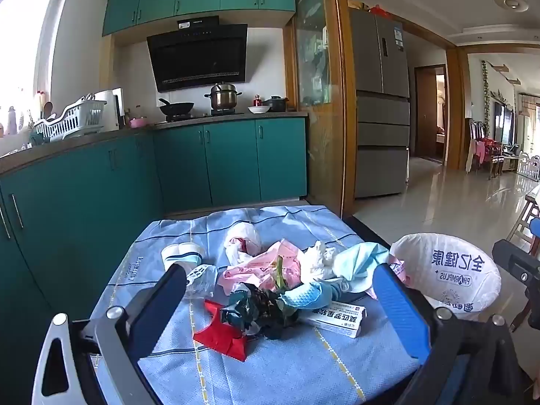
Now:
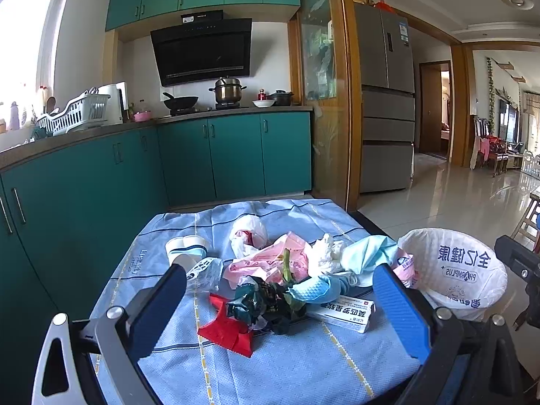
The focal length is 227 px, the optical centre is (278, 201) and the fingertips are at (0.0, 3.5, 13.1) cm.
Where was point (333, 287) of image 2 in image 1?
[325, 293]
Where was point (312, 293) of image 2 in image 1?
[304, 299]
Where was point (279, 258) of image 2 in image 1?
[272, 265]
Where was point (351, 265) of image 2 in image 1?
[343, 271]
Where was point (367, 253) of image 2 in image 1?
[358, 260]
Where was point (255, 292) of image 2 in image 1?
[248, 299]
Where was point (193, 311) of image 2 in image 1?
[189, 316]
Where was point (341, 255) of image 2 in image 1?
[332, 261]
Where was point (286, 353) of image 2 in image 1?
[279, 358]
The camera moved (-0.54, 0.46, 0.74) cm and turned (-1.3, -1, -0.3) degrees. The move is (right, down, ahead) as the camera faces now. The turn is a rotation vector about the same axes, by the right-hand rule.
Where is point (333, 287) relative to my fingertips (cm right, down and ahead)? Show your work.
Same point in image 1: (325, 293)
Lens distortion: small
Corrected for the turn = (325, 293) rotated by (1.3, 1, 0.3) degrees = (328, 288)
Shift in x = 328 - 333 = -5 px, too small to triangulate
Estimated depth ≈ 25.8 cm
Right of the camera ≈ 6.7 cm
Down from the camera ≈ 10.5 cm
Offset = (right, down, depth) - fingertips = (6.7, 10.5, 25.8) - (0.0, 3.5, 13.1) = (6.7, 7.0, 12.7) cm
Would the fingertips close on that exact spot? no
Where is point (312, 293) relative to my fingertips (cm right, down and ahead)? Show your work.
Same point in image 1: (304, 299)
Lens distortion: small
Corrected for the turn = (304, 299) rotated by (1.3, 1, 0.3) degrees = (307, 293)
Shift in x = 307 - 312 = -5 px, too small to triangulate
Estimated depth ≈ 24.6 cm
Right of the camera ≈ 3.9 cm
Down from the camera ≈ 10.6 cm
Offset = (right, down, depth) - fingertips = (3.9, 10.6, 24.6) - (0.0, 3.5, 13.1) = (3.9, 7.1, 11.5) cm
Would the fingertips close on that exact spot? no
